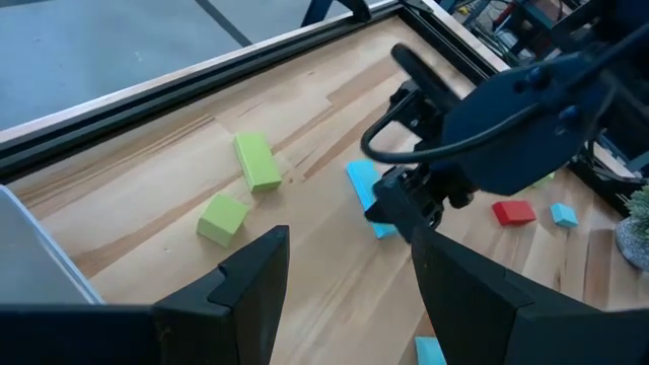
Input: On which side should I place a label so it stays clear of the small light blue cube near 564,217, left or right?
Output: Left
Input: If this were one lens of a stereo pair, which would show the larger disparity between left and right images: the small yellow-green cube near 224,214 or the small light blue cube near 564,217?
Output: The small yellow-green cube
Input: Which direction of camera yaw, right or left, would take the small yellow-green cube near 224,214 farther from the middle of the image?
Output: Right
